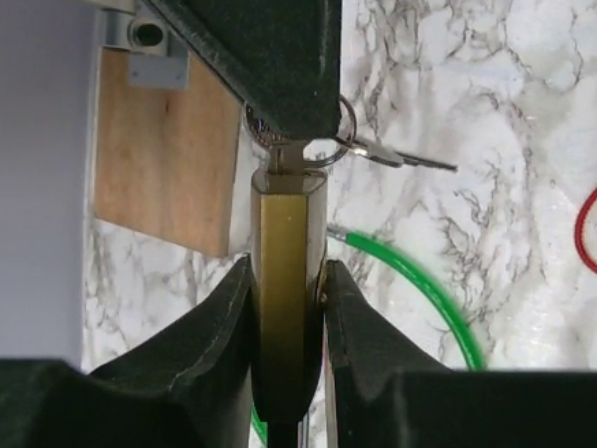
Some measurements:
Can you estimate how far point column 410, row 6 is from point column 280, row 112?
Options: 593 millimeters | 942 millimeters | 1498 millimeters | 373 millimeters
373 millimeters
the depth at point column 305, row 193?
Options: 187 millimeters | 52 millimeters | 357 millimeters | 99 millimeters
99 millimeters
Depth-wise, which is further back, point column 399, row 145 or point column 556, row 107?
Options: point column 556, row 107 | point column 399, row 145
point column 399, row 145
Depth of point column 10, row 381 from the viewer?
Options: 52 millimeters | 37 millimeters | 26 millimeters | 74 millimeters
37 millimeters
Depth order question: does point column 253, row 428 come after point column 280, row 112 going away from the camera?
Options: Yes | No
Yes
Measure the straight-line distance from point column 253, row 428 to point column 399, row 145.
Options: 130 millimeters | 211 millimeters | 342 millimeters
342 millimeters
Camera-to-point column 410, row 6 range?
Options: 432 millimeters | 68 millimeters | 233 millimeters | 126 millimeters
432 millimeters
Next, the distance between point column 305, row 193 and point column 556, row 107.
Options: 240 millimeters | 344 millimeters
344 millimeters
